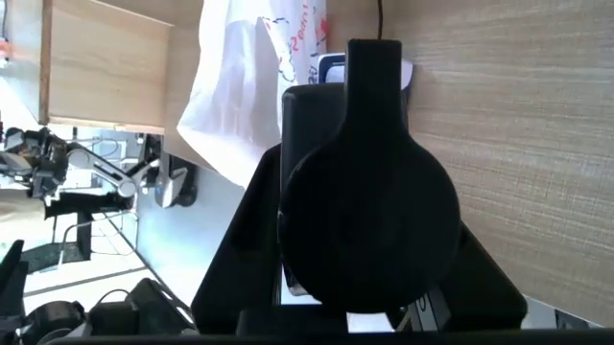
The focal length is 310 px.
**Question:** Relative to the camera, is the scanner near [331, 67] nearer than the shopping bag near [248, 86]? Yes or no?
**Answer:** yes

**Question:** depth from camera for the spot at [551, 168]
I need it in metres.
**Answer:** 0.269m

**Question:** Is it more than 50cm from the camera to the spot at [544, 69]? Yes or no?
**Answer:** no

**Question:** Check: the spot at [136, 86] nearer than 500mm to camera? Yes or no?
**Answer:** no

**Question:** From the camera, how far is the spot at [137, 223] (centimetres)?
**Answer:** 327.0cm

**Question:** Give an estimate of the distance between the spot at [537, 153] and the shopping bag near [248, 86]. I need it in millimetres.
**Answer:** 423mm

